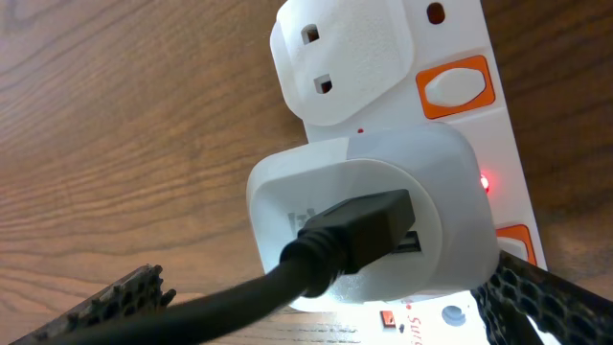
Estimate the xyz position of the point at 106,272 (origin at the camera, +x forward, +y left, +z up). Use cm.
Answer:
(23.0, 14.7, -7.6)

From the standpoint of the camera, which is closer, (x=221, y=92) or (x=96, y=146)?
(x=221, y=92)

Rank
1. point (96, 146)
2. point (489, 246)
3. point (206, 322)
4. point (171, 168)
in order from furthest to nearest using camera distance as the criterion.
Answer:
point (96, 146) > point (171, 168) > point (489, 246) > point (206, 322)

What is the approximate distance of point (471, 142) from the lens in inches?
3.72

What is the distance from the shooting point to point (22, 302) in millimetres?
296

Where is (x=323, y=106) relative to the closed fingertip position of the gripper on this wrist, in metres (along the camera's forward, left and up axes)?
(0.013, -0.007, 0.057)

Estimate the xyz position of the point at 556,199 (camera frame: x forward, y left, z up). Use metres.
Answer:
(0.107, -0.088, -0.010)

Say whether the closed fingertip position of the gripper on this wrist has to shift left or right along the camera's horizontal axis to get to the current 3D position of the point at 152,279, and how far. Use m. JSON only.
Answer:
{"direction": "left", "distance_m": 0.046}

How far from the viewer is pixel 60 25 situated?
0.707 ft

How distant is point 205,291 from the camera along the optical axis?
0.19m

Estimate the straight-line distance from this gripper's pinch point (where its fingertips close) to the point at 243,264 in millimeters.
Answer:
85

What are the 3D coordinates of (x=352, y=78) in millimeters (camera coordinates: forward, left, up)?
(102, -16, 30)

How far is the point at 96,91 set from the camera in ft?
0.68

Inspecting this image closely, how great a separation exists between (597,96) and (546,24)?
28 millimetres

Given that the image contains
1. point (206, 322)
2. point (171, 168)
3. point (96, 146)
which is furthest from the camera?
point (96, 146)

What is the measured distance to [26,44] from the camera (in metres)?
0.24

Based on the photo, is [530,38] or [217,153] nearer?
[530,38]

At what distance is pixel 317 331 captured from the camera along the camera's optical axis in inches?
6.15

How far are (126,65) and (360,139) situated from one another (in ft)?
0.58

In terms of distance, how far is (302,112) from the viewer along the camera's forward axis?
0.367 ft

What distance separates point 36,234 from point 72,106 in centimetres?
12.9

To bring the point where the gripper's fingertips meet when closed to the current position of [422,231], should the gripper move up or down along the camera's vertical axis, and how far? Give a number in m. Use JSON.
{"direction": "up", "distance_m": 0.021}

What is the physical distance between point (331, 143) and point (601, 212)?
96 millimetres

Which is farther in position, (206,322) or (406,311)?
(406,311)

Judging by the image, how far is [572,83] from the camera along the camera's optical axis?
101 mm

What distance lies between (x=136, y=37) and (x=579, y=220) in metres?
0.23
